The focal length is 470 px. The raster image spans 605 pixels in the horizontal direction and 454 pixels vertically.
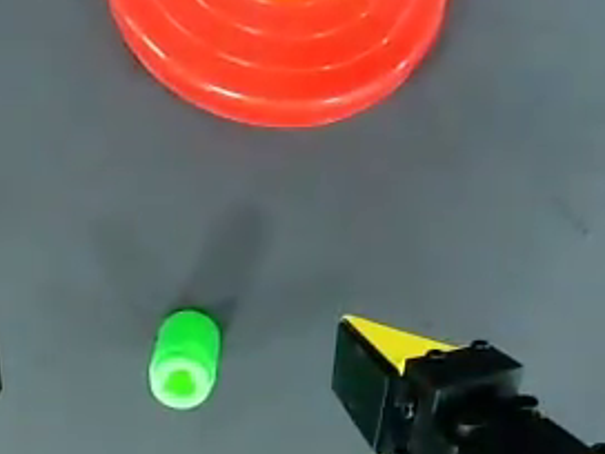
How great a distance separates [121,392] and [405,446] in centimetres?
17.0

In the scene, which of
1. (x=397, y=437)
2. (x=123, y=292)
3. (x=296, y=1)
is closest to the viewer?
(x=397, y=437)

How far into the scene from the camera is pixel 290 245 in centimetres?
21.5

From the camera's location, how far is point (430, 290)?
228 millimetres

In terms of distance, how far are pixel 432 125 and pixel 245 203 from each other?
0.322 ft

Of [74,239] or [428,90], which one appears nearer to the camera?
[74,239]

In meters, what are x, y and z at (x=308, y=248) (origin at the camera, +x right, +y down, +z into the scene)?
(0.003, 0.010, 0.216)

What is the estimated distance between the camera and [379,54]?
0.631 feet

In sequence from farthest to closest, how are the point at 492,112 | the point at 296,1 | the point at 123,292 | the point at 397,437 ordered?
the point at 492,112
the point at 123,292
the point at 296,1
the point at 397,437

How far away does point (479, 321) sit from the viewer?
234mm

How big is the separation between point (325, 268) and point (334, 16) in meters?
0.112

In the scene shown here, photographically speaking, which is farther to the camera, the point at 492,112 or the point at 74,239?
the point at 492,112

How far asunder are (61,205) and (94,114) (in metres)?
0.046

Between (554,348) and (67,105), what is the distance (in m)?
0.295

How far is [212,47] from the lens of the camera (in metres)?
0.180

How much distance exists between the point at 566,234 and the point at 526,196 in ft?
0.125

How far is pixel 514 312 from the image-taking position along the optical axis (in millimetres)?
237

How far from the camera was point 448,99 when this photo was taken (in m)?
0.222

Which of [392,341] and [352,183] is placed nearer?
[392,341]

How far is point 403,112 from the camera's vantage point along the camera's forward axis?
218mm

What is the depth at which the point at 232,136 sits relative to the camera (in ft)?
0.678

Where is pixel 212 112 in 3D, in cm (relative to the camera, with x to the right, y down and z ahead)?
(-3.9, -5.1, 20.2)

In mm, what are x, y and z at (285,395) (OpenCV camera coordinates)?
(-5, 82, 220)
